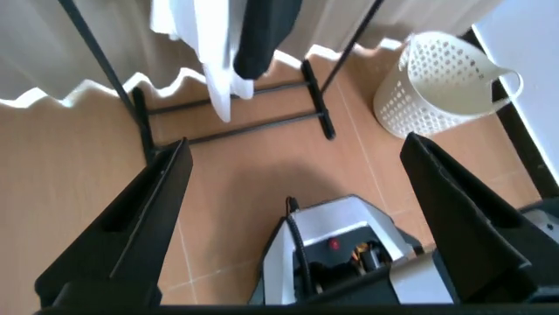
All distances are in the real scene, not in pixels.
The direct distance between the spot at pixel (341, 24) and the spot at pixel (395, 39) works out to 16.0 inches.
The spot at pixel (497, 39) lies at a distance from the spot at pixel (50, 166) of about 80.0 inches.
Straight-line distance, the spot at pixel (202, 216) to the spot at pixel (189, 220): 1.9 inches.
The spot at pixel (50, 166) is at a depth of 41.0 inches.
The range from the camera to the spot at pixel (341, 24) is 46.9 inches.
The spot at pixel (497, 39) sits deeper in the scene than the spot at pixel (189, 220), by 13.4 inches.
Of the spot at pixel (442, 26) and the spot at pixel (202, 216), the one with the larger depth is the spot at pixel (442, 26).
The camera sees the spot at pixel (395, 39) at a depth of 56.5 inches.
